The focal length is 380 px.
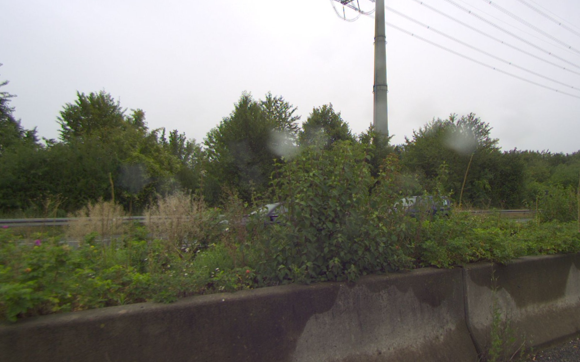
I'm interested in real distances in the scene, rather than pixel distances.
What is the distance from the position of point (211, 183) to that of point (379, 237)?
21.9 meters

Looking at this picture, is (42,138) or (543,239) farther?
(42,138)

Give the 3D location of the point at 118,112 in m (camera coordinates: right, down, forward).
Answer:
(-12.89, -4.98, 28.70)

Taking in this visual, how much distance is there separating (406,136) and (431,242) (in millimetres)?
41125

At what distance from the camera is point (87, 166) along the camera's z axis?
2070cm

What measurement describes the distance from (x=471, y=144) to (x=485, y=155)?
415cm

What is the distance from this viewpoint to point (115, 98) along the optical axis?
29633 millimetres

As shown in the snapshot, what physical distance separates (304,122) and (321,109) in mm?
2216

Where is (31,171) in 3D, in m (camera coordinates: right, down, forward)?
(-13.05, -0.47, 19.38)

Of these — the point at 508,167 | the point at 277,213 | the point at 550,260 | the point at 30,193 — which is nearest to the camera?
the point at 277,213

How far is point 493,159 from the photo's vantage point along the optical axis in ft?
126

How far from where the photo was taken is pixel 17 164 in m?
19.0

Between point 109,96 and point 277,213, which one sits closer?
point 277,213

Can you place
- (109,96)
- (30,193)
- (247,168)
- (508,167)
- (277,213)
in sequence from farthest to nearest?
(508,167)
(109,96)
(247,168)
(30,193)
(277,213)

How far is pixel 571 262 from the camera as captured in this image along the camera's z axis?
13.9 feet

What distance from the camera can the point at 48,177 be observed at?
19970mm

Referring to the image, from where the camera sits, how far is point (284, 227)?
297cm

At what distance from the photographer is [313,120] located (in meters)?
39.9

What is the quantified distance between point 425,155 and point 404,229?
36602 mm

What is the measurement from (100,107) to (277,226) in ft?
95.5

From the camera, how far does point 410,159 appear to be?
135 ft

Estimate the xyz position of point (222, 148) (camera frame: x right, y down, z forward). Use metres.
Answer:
(-4.53, -2.08, 25.37)

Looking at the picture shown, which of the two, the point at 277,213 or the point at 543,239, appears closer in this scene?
the point at 277,213
